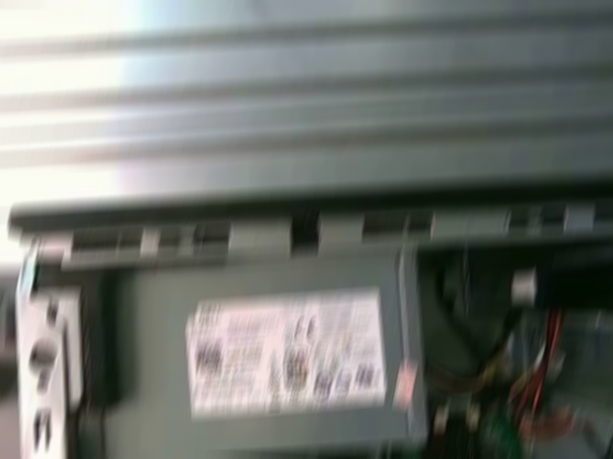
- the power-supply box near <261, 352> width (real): 8 cm
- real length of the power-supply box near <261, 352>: 12 cm
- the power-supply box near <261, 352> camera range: 21 cm
